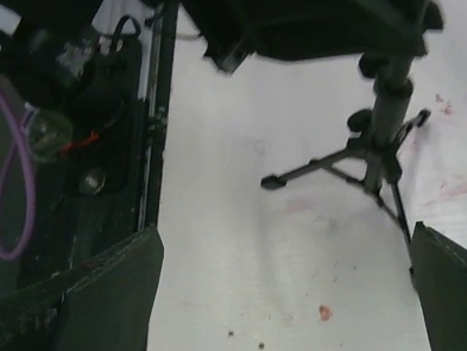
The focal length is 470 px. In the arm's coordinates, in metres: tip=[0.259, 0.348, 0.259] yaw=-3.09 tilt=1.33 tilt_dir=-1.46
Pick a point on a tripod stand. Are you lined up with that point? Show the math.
Tripod stand: at (379, 129)
Where the gripper would land if lowered vertically: (366, 335)
Offset right in the picture ≈ 0.028 m
Offset up in the picture ≈ 0.097 m
Picture right, in the arm's axes = (cos(yaw), sin(yaw)) = (cos(-3.09), sin(-3.09)) = (-0.999, -0.052)
Picture up, in the arm's axes = (-sin(yaw), cos(yaw)) = (0.052, -0.999)
Move = offset right × picture right + offset up × picture up = 0.028 × (-0.999, -0.052) + 0.097 × (0.052, -0.999) = (-0.023, -0.098) m
New position = tip + move = (0.259, 0.348) + (-0.023, -0.098) = (0.236, 0.250) m
Length of the move = √((-0.023)² + (-0.098)²) = 0.101 m
Lined up (within 0.02 m)? 0.101 ≥ 0.02, so no
